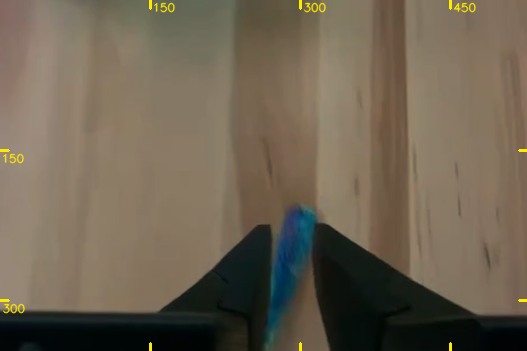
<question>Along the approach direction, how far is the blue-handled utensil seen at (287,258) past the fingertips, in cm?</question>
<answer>Around 4.6cm</answer>
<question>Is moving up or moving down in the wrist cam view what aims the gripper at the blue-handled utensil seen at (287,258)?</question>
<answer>Down</answer>
